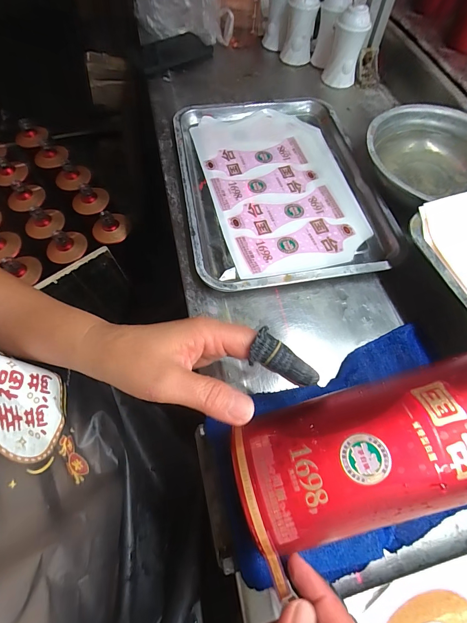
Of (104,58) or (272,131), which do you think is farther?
(104,58)

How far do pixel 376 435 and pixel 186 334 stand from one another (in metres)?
0.131

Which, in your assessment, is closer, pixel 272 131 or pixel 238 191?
pixel 238 191

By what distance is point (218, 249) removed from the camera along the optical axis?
1.264 ft

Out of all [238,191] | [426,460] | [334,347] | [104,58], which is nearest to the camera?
[426,460]

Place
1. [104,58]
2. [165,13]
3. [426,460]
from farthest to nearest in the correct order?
[104,58] → [165,13] → [426,460]

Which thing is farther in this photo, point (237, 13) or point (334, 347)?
point (237, 13)

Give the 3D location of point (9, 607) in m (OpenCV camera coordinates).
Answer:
(-0.104, 0.137, 0.143)

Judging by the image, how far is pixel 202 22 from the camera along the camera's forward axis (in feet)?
1.983

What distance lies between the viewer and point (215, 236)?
1.289 ft

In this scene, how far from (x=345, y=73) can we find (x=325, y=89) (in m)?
0.041

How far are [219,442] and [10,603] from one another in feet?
0.490

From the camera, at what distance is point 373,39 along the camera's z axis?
54.6cm

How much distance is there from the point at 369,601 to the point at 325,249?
0.331 meters

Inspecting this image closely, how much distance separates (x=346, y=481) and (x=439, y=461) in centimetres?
5.1

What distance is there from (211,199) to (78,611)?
0.415m

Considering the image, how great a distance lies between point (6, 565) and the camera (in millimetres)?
155

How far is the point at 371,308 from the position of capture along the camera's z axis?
35.9 cm

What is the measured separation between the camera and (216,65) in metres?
0.597

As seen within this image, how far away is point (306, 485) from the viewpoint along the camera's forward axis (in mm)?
172

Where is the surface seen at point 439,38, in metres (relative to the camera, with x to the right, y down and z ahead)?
(0.415, -0.550, 0.621)

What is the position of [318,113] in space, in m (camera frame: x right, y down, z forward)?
(0.140, -0.325, 0.504)

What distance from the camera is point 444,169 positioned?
453 millimetres
